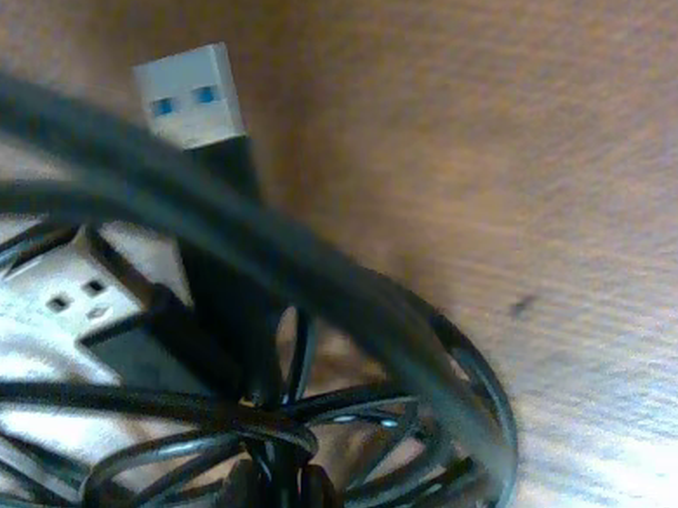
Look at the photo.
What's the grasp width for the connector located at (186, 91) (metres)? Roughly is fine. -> 0.02 metres
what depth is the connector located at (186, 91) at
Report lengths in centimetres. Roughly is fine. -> 11 centimetres
